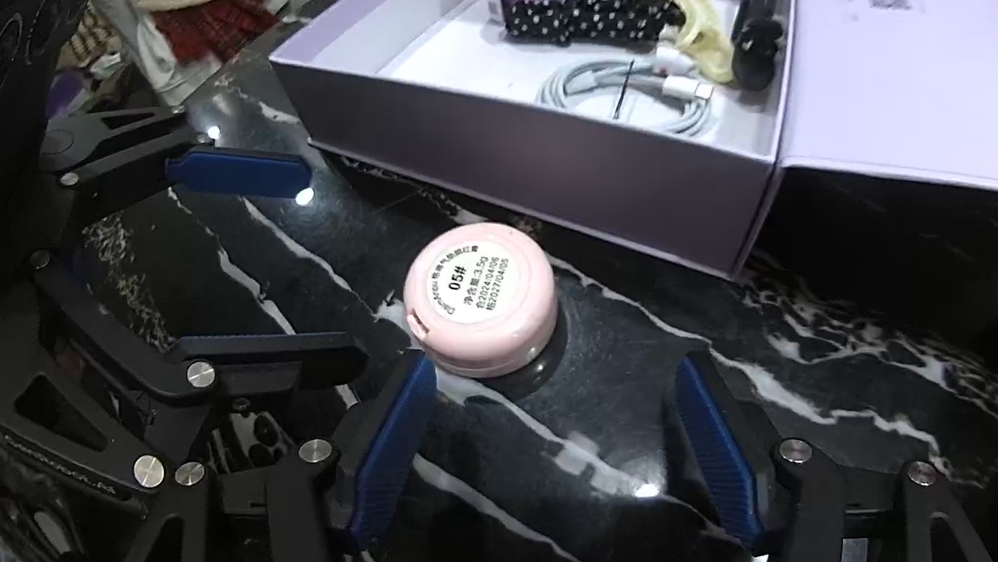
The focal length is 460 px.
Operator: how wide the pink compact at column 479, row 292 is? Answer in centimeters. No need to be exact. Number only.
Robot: 5
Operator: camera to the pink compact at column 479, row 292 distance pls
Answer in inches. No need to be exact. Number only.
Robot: 5
